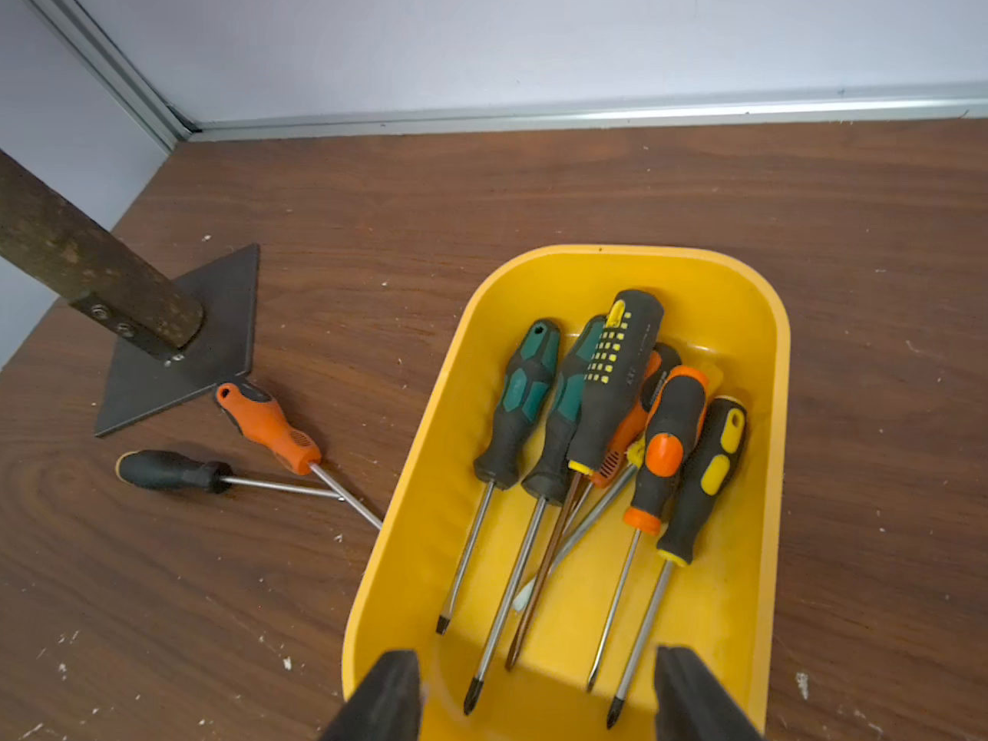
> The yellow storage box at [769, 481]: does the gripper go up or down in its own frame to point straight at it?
Down.
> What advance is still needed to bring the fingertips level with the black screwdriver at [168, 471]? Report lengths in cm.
23.8cm.
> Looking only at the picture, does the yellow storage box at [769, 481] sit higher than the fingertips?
Yes.
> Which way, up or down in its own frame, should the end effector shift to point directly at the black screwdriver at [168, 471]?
Down.
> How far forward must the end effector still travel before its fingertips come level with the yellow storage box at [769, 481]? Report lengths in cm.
11.1cm.
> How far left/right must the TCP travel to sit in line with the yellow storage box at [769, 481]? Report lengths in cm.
Right: 9.7cm.
